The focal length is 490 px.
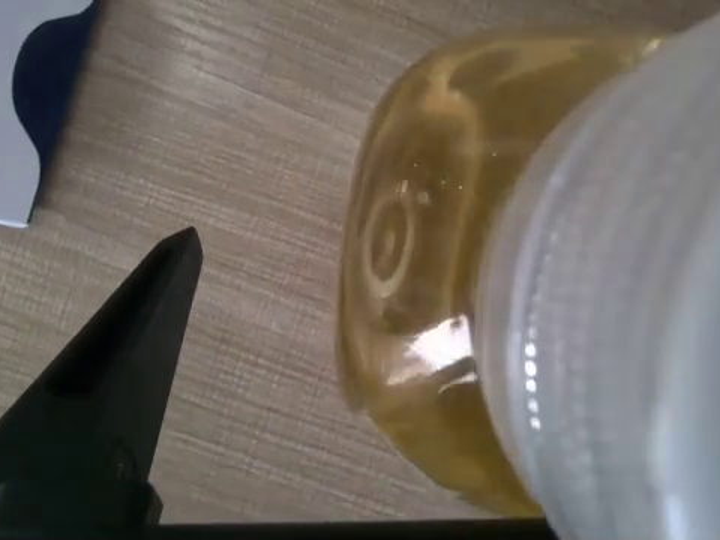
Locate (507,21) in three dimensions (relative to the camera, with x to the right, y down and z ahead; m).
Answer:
(0.053, -0.088, 0.173)

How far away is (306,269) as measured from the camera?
0.171m

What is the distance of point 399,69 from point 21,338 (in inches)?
6.43

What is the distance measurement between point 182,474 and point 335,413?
0.059 m

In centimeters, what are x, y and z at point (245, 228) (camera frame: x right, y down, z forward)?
(-4.0, -1.4, 17.1)

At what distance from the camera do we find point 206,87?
169 millimetres

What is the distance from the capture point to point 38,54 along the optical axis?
6.11 inches

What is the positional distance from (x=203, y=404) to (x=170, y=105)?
10.5 cm

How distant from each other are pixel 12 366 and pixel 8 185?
6.3 centimetres

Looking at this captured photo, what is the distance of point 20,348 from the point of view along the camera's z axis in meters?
0.169

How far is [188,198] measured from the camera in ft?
0.557

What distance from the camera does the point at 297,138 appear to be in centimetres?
17.1

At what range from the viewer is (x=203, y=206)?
6.69 inches

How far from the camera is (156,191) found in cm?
17.0

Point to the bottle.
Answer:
(458, 300)

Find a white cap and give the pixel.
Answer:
[686,300]
